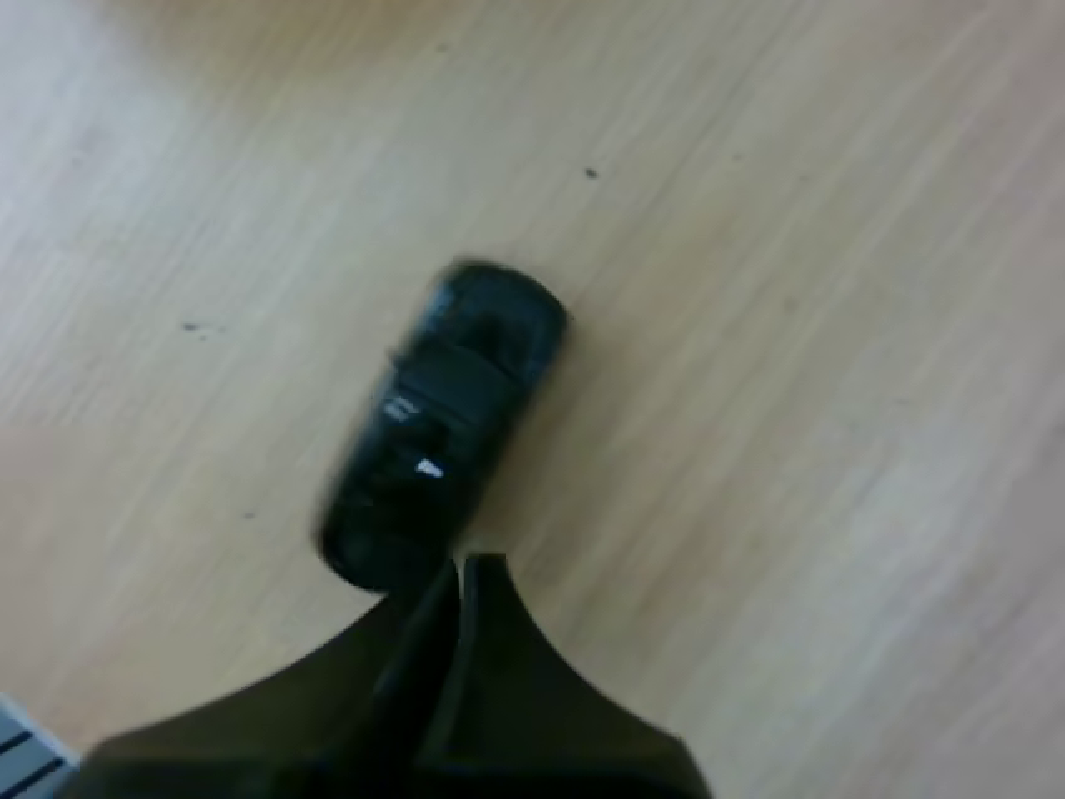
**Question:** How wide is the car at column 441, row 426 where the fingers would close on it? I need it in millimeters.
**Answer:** Maybe 27 mm.

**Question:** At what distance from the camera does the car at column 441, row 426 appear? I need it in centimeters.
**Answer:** It's 12.2 cm away.

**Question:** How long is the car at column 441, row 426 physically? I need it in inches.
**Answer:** Probably 2.7 in.

